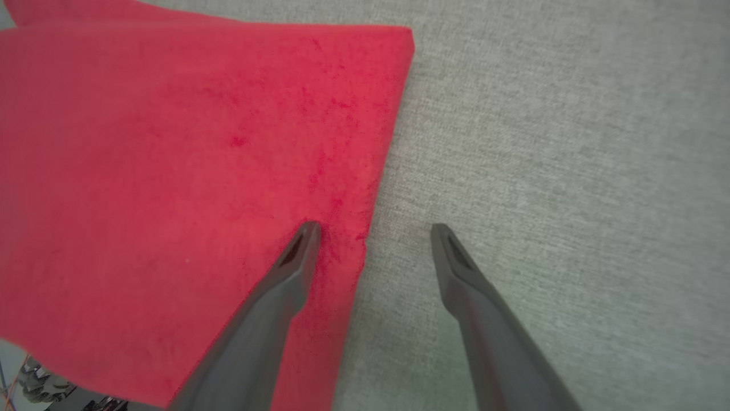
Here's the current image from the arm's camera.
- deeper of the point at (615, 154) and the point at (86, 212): The point at (86, 212).
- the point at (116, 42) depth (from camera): 5.2 in.
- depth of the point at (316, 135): 4.5 in.
